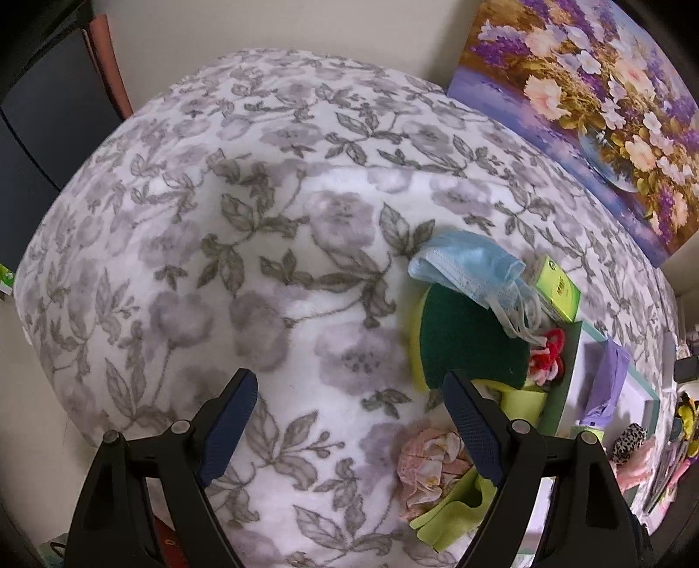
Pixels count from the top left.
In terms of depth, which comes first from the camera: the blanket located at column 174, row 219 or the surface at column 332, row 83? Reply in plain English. The blanket located at column 174, row 219 is the nearer one.
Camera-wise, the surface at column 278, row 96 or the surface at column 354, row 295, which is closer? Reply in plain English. The surface at column 354, row 295 is in front.
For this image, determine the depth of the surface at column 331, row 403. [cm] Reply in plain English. About 18.4 cm from the camera.
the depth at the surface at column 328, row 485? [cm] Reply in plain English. Depth: 16.3 cm.
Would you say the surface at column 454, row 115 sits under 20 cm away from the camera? no
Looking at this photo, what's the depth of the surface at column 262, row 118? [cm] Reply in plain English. Somewhere near 27.8 cm.
